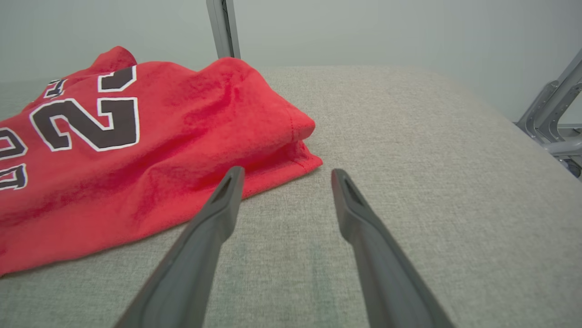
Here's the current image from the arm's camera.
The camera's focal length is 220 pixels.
The surface at column 354, row 114 has a depth from the camera of 24.5 cm.
Relative to the camera, the surface at column 389, row 18 sits at a depth of 55.7 cm.
By my estimate, the surface at column 75, row 97 is 16.5 cm from the camera.
Of the surface at column 56, row 108 and the surface at column 212, row 216, nearest the camera position is the surface at column 212, row 216.
In camera coordinates, the surface at column 513, row 78 has a depth of 64.9 cm.
Measured point to point, the surface at column 212, row 216 and the surface at column 354, row 114 are 20.8 cm apart.
